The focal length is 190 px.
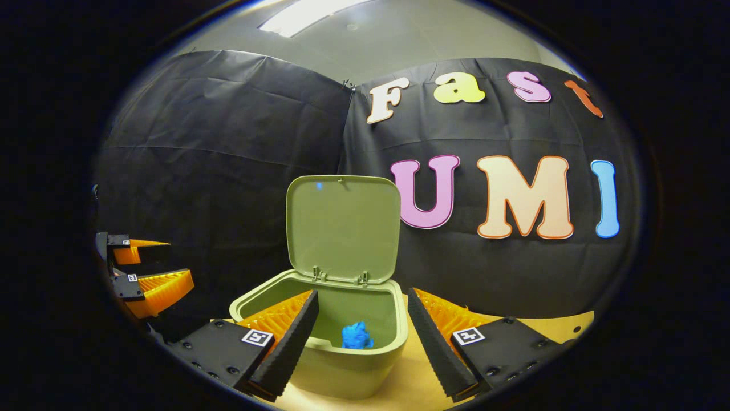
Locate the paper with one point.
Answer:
(357, 335)

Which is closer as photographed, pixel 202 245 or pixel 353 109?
pixel 202 245

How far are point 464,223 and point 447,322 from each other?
1.891 ft

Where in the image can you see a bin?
(347,365)

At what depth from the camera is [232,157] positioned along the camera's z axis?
0.654m

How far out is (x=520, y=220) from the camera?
1.394ft

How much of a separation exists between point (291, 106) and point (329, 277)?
1.001m

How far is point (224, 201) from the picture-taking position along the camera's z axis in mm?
666

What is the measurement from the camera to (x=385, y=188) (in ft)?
0.911

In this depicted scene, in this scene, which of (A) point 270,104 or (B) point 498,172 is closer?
(B) point 498,172

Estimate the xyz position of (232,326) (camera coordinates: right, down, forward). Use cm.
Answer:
(-7.0, 6.4, 6.8)

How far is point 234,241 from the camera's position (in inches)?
28.30

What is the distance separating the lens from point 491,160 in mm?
491

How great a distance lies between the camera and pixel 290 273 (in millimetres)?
304

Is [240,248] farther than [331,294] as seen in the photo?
Yes

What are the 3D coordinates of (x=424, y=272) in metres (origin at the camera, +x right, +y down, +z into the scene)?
(0.252, 0.217, 0.683)

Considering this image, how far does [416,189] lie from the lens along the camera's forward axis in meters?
0.716

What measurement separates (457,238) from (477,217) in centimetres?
10.7

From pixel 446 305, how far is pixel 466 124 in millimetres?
742
